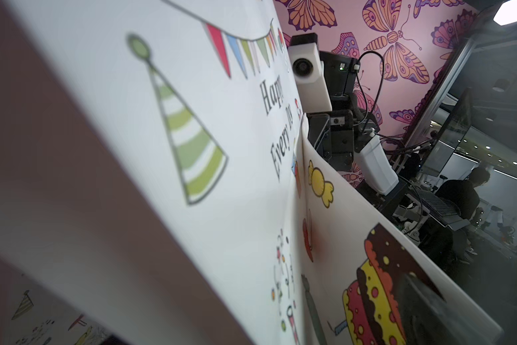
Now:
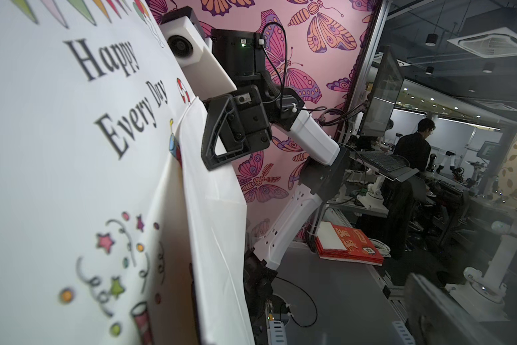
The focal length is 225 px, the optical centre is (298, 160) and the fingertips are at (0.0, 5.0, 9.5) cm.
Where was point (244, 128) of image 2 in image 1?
[332, 147]
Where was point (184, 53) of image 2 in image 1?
[303, 73]
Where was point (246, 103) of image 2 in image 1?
[339, 125]
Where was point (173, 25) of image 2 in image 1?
[302, 50]
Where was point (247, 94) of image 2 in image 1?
[342, 117]
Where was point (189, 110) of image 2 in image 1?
[301, 127]
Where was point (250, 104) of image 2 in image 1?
[342, 127]
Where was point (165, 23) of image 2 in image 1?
[292, 46]
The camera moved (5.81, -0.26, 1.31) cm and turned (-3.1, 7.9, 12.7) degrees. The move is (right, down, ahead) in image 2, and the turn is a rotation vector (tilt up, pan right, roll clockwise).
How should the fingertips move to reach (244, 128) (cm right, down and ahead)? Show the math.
In image 1: (332, 147)
Lens distortion: small
Without the rotation = (332, 147) rotated by (3.1, -7.9, -12.7) degrees = (296, 131)
Disparity in x = 296 − 244 = 52 px
Pixels from centre = 296 − 298 = -2 px
Depth = (focal length × move right − pixels from centre × move ahead) / disparity = (225 × 5.81 − (-2) × 1.31) / 52 = (1307.25 − (-2.62)) / 52 = 1309.87 / 52 = 25.2 cm
Right of the camera ≈ -6.0 cm
Down from the camera ≈ -3.3 cm
Offset = (right, down, depth) − fingertips = (-6.0, -3.3, 25.2) − (0.0, 5.0, 9.5) = (-6.0, -8.3, 15.7) cm
Between the fingers? no
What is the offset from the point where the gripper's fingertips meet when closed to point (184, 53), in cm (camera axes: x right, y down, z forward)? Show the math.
In image 1: (303, 73)
Lens distortion: small
Without the rotation = (303, 73) rotated by (3.1, -7.9, -12.7) degrees = (250, 62)
Disparity in x = 250 − 184 = 66 px
Pixels from centre = 250 − 298 = -48 px
Depth = (focal length × move right − pixels from centre × move ahead) / disparity = (225 × 5.81 − (-48) × 1.31) / 66 = (1307.25 − (-62.88)) / 66 = 1370.13 / 66 = 20.8 cm
Right of the camera ≈ -10.5 cm
Down from the camera ≈ -9.3 cm
Offset = (right, down, depth) − fingertips = (-10.5, -9.3, 20.8) − (0.0, 5.0, 9.5) = (-10.5, -14.3, 11.3) cm
Between the fingers? no
